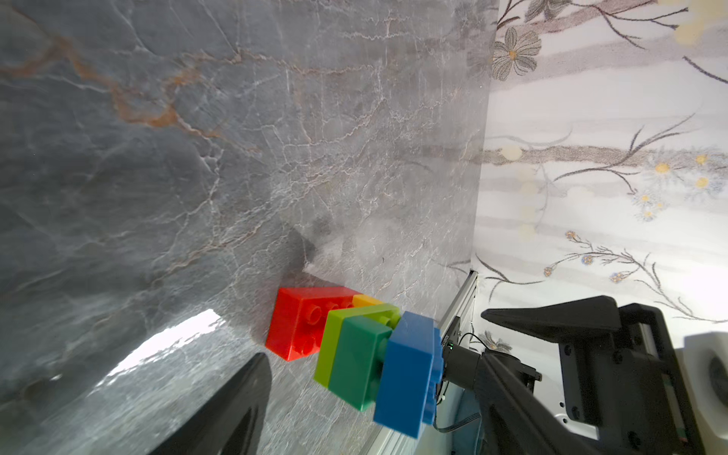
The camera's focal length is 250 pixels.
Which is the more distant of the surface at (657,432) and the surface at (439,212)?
The surface at (439,212).

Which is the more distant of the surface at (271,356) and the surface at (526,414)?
The surface at (271,356).

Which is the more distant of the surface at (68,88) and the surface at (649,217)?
The surface at (649,217).

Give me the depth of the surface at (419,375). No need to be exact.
102 mm.

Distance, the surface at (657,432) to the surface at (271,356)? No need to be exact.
214 mm.

